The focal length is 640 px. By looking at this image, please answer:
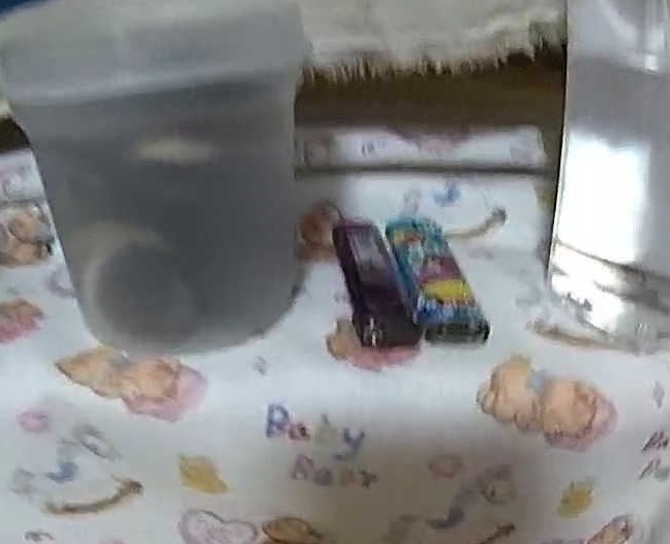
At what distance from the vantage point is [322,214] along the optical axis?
0.273 m

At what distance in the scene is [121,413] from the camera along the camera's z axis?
7.10 inches

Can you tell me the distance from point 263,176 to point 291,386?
0.063 m

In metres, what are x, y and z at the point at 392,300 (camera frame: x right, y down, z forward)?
(0.019, 0.009, 0.211)

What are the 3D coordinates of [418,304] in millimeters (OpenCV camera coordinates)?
(28, 10, 209)

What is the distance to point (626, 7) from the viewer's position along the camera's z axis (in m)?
0.191

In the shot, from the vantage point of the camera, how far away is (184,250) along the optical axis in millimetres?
184

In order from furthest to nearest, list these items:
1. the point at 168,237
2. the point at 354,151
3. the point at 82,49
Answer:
the point at 354,151 → the point at 168,237 → the point at 82,49

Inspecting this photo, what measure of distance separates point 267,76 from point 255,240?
0.051 metres

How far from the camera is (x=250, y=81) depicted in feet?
0.549

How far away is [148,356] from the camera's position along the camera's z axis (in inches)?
7.64

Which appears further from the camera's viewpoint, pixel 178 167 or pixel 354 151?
pixel 354 151

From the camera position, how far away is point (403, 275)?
0.227 metres

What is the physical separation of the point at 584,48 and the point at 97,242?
17.7cm

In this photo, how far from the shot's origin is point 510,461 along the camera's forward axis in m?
0.192

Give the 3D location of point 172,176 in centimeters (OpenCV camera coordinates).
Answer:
(-4.4, -2.8, 17.2)

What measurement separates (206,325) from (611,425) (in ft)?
0.446

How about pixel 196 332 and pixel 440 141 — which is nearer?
pixel 196 332

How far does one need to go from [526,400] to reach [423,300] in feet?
0.155

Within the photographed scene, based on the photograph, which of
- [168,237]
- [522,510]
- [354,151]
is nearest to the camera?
[168,237]

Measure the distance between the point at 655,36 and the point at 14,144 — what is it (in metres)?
0.260

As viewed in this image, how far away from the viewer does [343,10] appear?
8.27 inches
